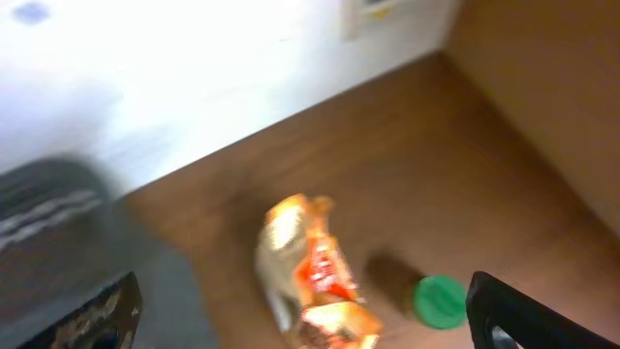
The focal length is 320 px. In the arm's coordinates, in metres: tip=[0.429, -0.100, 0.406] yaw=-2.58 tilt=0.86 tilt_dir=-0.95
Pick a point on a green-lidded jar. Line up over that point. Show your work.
Green-lidded jar: at (438, 297)
Where the gripper would land: (324, 308)
Offset right in the image ≈ 0.141 m
Offset up in the image ≈ 0.016 m
Image right, in the arm's axes = (cos(yaw), sin(yaw)) = (cos(-2.58), sin(-2.58)) = (-0.846, -0.533)
Image up, in the arm's axes = (-sin(yaw), cos(yaw)) = (0.533, -0.846)
Move = offset right × image right + offset up × image up = 0.141 × (-0.846, -0.533) + 0.016 × (0.533, -0.846) = (-0.111, -0.089) m
New position = tip + move = (0.429, -0.100) + (-0.111, -0.089) = (0.318, -0.189) m
Distance to move = √((-0.111)² + (-0.089)²) = 0.142 m
Lined up before moving (within 0.02 m)? 0.142 ≥ 0.02, so no
